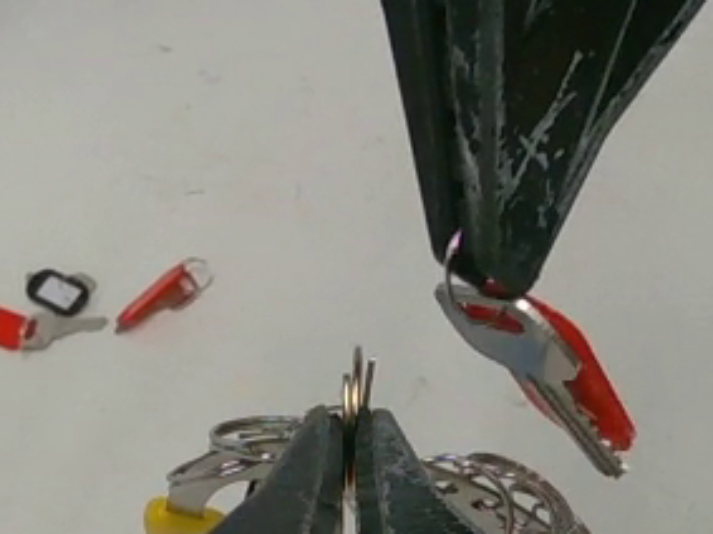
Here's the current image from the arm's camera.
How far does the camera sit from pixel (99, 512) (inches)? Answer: 18.9 inches
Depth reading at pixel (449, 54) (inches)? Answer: 5.3 inches
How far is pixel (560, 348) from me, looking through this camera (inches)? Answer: 5.9 inches
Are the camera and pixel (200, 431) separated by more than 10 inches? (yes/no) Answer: yes
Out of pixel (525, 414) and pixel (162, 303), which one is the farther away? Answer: pixel (162, 303)
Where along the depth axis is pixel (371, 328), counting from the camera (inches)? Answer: 19.8 inches
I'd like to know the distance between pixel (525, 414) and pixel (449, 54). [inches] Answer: 13.2 inches
